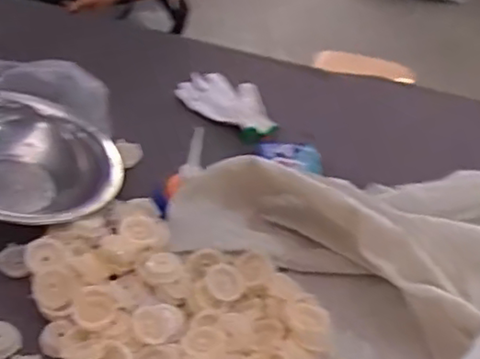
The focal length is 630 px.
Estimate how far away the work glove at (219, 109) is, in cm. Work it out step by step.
Endpoints: (180, 82), (276, 129)
Actual span ~ 19.8 cm
Span in the image = sqrt((276 - 180)**2 + (129 - 82)**2) = 107 px
Depth = focal length * actual span / span in the image = 630 * 19.8 / 107 = 116.6 cm
